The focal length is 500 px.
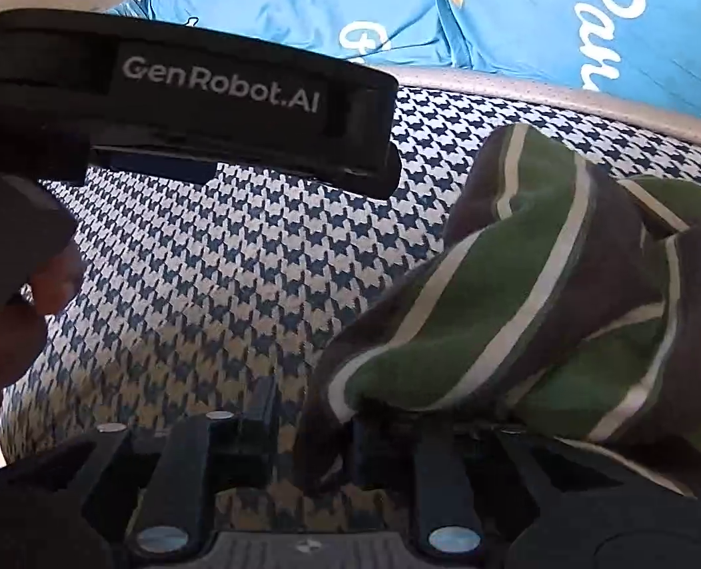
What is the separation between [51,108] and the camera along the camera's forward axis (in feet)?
0.224

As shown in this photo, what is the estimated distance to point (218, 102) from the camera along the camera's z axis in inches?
3.04

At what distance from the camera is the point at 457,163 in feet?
1.222

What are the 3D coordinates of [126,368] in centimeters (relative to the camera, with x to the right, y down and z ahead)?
(-14.2, 5.4, 29.1)

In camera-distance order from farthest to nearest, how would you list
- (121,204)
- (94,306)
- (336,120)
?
(121,204)
(94,306)
(336,120)

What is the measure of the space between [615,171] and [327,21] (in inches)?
16.80

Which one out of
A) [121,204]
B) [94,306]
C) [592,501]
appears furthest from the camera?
[121,204]

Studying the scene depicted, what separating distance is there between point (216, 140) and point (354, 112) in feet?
0.082

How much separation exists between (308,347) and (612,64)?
0.366 metres

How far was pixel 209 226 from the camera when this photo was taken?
15.88 inches

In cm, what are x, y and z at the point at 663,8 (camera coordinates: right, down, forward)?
(27.6, -23.2, 31.6)

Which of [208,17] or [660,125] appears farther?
[208,17]

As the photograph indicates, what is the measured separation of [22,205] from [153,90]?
0.054m

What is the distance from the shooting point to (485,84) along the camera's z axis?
0.448 meters

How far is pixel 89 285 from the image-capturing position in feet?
1.231

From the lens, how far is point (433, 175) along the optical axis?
0.369 meters

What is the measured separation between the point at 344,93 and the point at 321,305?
223 millimetres

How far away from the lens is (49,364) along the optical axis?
1.011 feet

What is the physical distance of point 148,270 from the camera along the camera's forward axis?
37.4 cm

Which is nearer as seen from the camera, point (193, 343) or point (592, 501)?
point (592, 501)

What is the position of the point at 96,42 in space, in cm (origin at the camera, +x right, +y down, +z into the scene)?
(-4.2, -4.1, 6.8)

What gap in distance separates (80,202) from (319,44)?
1.196 feet
